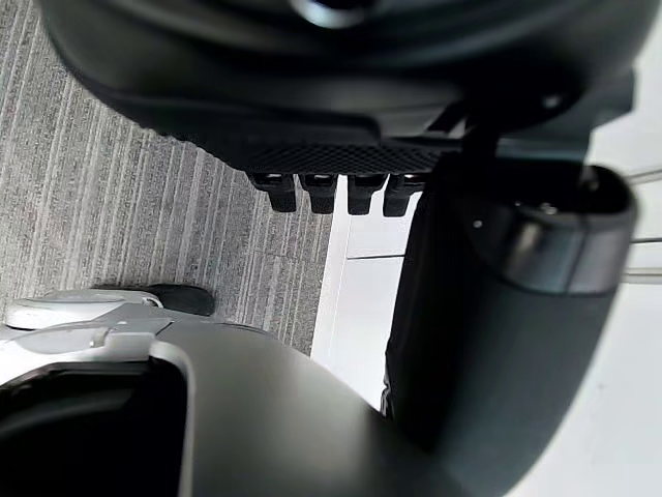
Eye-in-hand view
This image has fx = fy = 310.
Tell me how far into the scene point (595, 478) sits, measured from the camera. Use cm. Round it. 20 centimetres
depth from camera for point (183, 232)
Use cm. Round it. 56 centimetres
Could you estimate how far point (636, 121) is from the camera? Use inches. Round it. 8 inches
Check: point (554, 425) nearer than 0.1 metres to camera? yep
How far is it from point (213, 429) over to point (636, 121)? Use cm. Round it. 30 centimetres
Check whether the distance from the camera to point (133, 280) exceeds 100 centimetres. nope
